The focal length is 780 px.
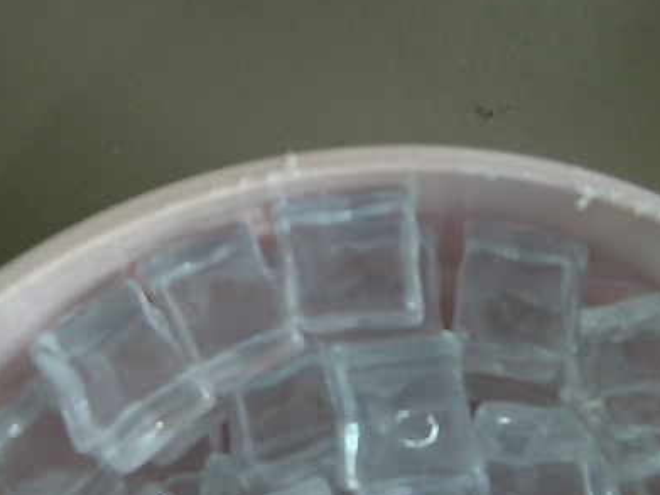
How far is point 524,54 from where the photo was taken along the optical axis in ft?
0.712

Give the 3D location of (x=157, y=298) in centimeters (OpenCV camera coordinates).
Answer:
(-2.9, 0.8, 12.8)

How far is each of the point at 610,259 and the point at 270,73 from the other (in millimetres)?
108

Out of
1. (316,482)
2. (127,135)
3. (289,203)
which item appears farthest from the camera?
(127,135)

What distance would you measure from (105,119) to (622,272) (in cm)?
12.9

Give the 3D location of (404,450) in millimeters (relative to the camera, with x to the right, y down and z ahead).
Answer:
(13, 35, 137)

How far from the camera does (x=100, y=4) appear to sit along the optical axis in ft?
0.639

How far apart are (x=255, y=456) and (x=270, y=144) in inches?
3.58

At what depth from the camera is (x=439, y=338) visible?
13.5 cm

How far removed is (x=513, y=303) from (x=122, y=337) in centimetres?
6.6

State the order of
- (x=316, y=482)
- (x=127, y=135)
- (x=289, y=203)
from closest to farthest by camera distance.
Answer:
(x=289, y=203)
(x=316, y=482)
(x=127, y=135)

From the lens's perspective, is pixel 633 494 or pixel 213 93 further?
pixel 213 93

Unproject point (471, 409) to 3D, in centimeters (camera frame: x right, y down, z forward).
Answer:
(2.4, 2.8, 13.9)

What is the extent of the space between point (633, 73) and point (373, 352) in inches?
5.36

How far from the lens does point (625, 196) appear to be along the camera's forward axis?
116mm

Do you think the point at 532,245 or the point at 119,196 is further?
the point at 119,196

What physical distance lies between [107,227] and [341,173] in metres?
0.033

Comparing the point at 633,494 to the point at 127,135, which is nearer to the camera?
the point at 633,494

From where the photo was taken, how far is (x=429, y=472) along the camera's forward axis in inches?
5.50

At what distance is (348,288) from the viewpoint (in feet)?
0.419

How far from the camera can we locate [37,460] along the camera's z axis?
14.3cm

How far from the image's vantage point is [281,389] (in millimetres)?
134

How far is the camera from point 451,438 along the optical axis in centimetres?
13.9
